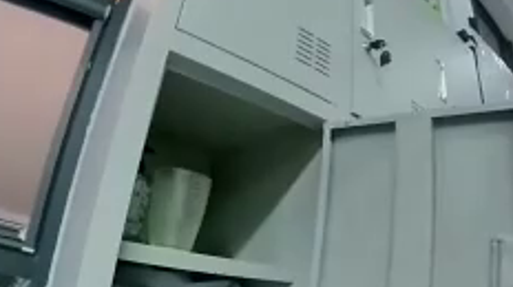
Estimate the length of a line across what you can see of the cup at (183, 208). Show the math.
True size ≈ 7.3 cm
Edges: (148, 202), (204, 212)
Apparent size = √((204 − 148)² + (212 − 202)²) = 57 px
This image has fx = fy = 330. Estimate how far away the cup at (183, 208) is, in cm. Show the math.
Depth = focal length × true size / apparent size = 330 × 7.3 / 57 = 42.3 cm
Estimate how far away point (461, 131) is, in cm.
34.7
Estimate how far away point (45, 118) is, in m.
1.002
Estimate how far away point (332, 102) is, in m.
0.473
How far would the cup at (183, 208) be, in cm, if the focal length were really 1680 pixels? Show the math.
Depth = focal length × true size / apparent size = 1680 × 7.3 / 57 = 215.2 cm
